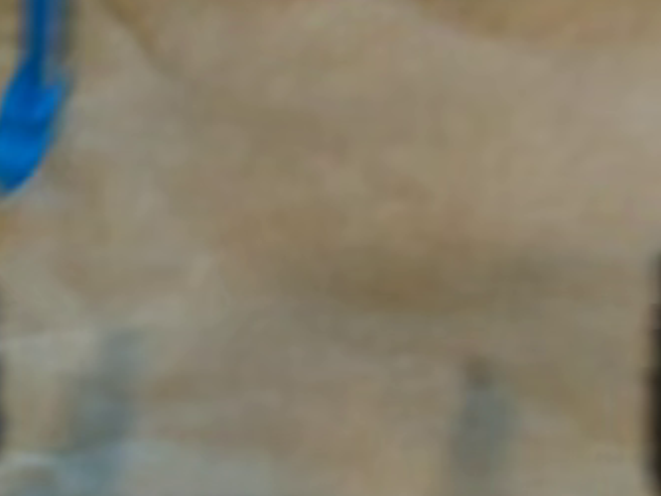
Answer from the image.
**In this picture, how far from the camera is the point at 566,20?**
Looks like 28.5 cm.

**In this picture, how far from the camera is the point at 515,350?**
Looks like 32.3 cm.

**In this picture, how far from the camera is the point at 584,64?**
Looks like 28.9 cm.

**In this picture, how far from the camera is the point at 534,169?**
Looks like 30.1 cm.

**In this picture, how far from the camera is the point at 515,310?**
Looks like 31.8 cm.

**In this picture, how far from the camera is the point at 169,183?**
Looks like 30.9 cm.

